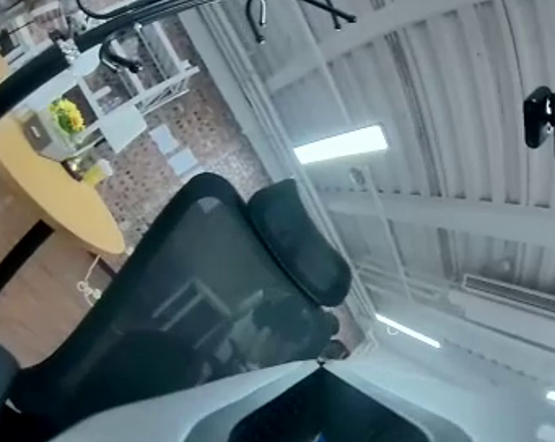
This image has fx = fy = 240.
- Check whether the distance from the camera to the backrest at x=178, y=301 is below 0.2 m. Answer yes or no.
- No.
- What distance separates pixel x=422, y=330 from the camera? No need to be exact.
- Pixel x=422, y=330 sits about 3.2 m away.
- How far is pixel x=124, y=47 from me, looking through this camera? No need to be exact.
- Roughly 2.1 m.
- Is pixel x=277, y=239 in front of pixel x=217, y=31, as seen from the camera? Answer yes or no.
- Yes.
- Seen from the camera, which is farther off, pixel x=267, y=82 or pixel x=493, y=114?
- Pixel x=267, y=82 is the farther one.
